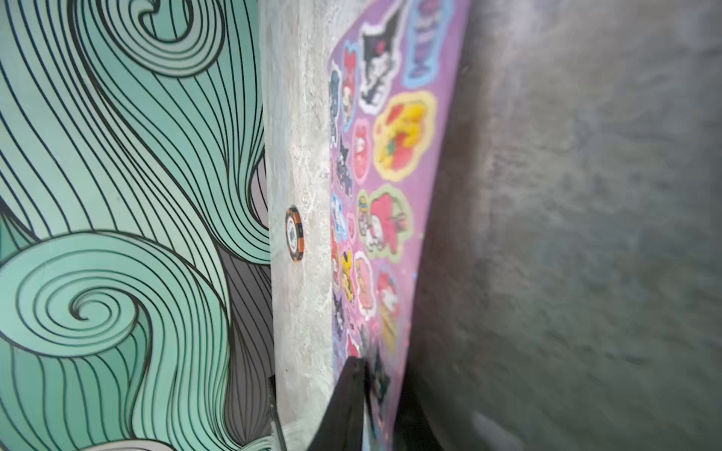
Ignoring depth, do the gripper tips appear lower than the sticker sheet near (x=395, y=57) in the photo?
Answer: Yes.
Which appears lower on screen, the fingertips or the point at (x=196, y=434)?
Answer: The point at (x=196, y=434) is lower in the picture.
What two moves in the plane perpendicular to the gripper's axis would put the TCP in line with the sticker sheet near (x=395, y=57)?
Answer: It's 0.006 m to the right and 0.094 m up in the gripper's frame.
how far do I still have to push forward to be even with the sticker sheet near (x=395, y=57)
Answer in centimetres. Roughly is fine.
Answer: Roughly 1 centimetre ahead of the tips.
